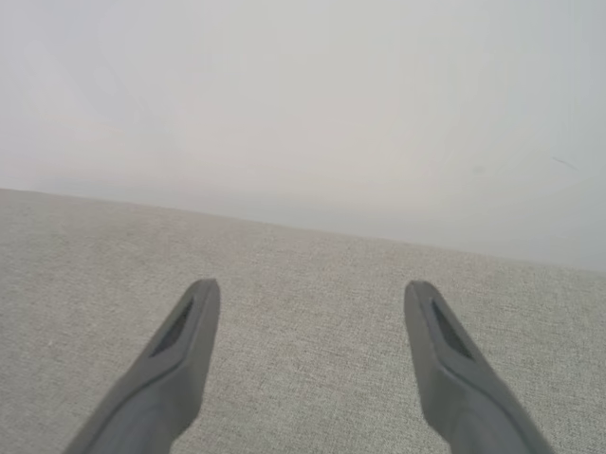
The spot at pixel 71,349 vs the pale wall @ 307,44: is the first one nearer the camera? yes
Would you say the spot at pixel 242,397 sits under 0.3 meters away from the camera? yes
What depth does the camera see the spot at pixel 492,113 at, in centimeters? 44.0 centimeters.
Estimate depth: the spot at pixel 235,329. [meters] 0.298 meters.
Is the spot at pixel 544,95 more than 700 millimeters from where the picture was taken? no
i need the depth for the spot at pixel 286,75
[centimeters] The spot at pixel 286,75 sits about 48.6 centimeters away.
